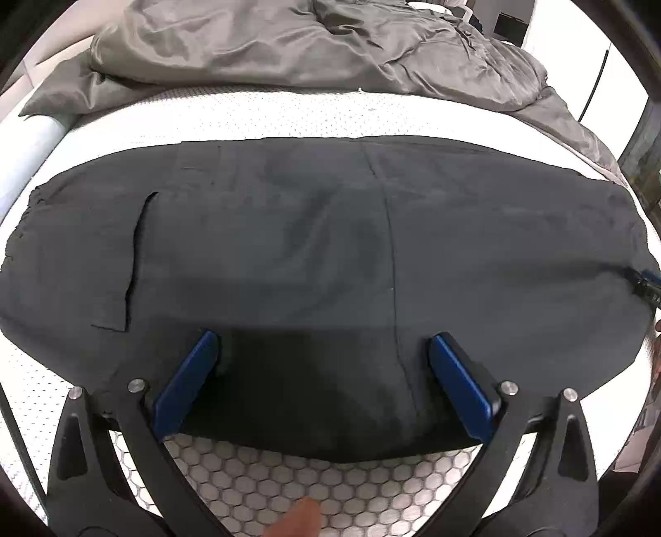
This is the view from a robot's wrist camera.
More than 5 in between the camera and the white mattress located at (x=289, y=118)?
Yes
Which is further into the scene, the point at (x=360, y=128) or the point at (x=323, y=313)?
The point at (x=360, y=128)
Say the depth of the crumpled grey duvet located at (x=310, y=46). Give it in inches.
About 11.4 in
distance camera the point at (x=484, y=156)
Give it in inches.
About 9.0 in
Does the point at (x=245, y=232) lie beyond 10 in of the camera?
No
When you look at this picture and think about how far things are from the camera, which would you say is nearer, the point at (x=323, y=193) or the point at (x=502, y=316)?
The point at (x=502, y=316)
